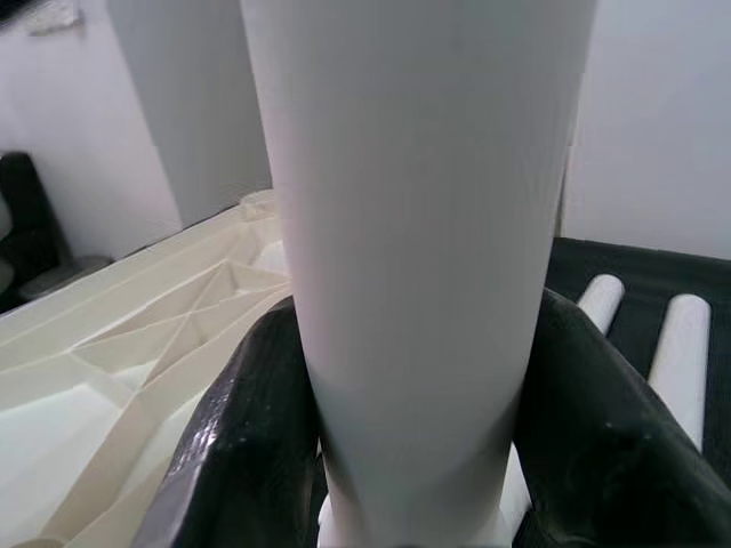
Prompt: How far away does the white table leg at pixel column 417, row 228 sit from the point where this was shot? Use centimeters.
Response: 5.2 centimeters

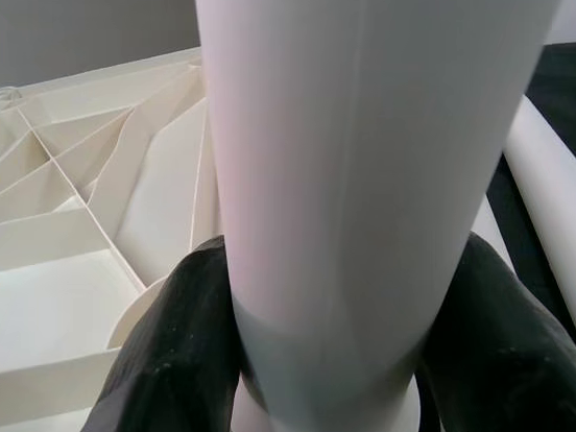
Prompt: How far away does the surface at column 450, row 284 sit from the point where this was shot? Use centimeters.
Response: 6.5 centimeters

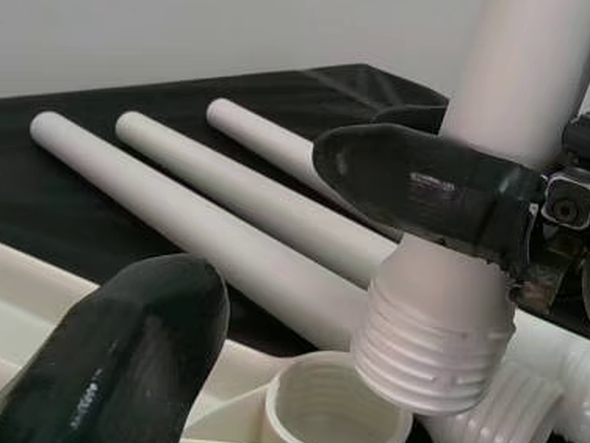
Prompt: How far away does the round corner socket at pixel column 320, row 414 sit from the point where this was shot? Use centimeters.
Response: 26.0 centimeters

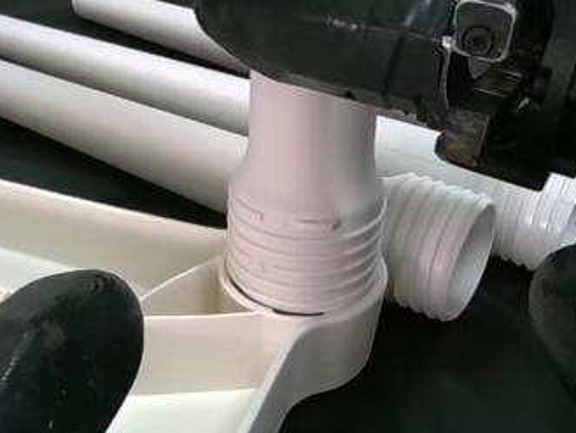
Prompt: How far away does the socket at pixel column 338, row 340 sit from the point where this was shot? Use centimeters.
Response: 22.9 centimeters

